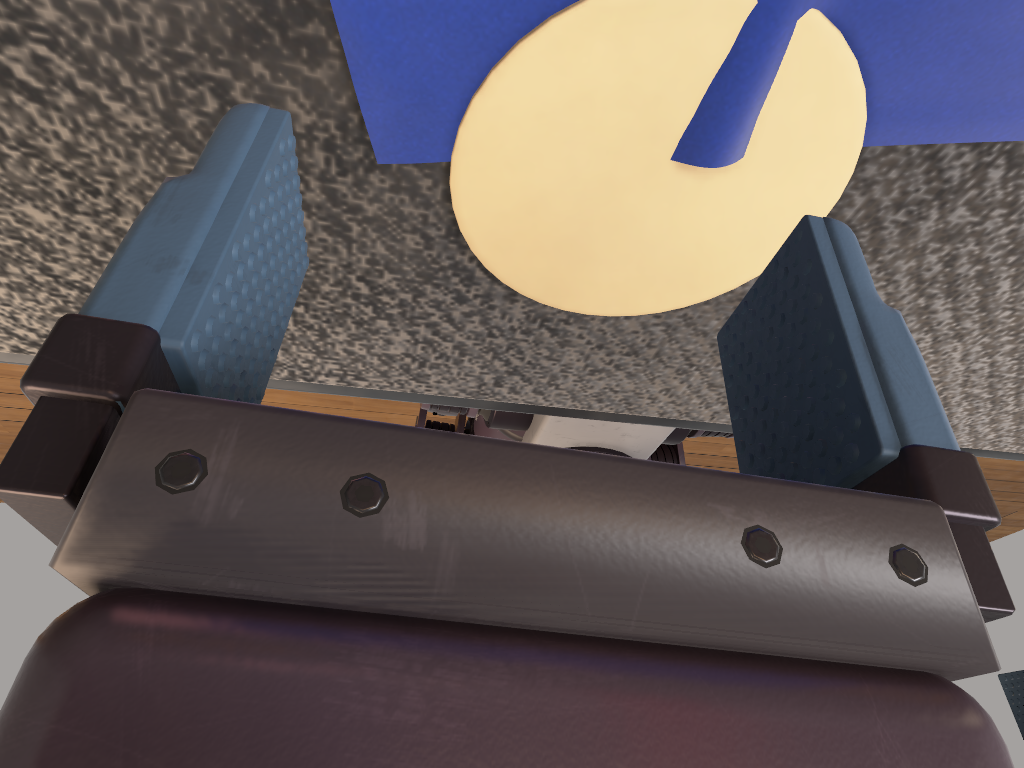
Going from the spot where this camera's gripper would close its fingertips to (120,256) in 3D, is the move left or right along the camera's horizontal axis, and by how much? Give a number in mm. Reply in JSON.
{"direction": "left", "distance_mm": 57}

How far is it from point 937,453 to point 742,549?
4.1 cm

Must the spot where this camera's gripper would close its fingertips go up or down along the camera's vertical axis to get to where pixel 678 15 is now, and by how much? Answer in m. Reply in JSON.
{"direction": "up", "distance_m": 0.091}

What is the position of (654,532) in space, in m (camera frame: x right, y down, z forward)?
(0.015, 0.016, 0.067)

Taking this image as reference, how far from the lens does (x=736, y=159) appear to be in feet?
0.81

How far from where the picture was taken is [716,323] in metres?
0.35

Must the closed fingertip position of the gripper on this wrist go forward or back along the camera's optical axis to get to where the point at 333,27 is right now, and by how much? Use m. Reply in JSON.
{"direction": "forward", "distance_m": 0.082}

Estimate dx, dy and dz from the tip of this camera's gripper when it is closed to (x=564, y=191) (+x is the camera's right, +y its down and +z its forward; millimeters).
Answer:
(17, -52, 136)

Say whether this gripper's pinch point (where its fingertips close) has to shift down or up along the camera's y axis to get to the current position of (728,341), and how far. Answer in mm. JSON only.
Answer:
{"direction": "down", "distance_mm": 20}

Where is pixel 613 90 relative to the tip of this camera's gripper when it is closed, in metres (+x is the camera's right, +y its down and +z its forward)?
(0.031, -0.077, 0.098)

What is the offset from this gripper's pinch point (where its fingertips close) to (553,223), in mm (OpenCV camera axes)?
(13, -42, 151)

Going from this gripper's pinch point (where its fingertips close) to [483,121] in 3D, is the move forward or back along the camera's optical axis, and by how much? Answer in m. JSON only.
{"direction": "forward", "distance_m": 0.108}

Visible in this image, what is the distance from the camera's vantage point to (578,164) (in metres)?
0.25

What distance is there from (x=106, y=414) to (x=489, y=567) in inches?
1.85

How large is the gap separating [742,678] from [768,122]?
0.762ft

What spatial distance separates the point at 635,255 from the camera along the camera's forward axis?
0.974ft

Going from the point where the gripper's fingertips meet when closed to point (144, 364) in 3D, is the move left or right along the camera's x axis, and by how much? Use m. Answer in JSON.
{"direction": "left", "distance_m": 0.049}

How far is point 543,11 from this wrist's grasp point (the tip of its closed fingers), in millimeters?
122

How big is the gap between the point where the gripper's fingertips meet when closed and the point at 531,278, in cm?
18.3

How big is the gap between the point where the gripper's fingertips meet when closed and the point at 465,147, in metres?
0.14
